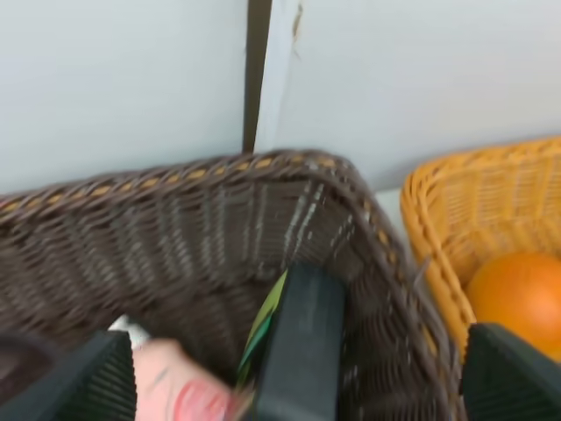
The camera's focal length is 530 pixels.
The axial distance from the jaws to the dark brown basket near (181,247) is 20.7 cm.
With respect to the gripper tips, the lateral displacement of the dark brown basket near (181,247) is 6.9 cm to the left.
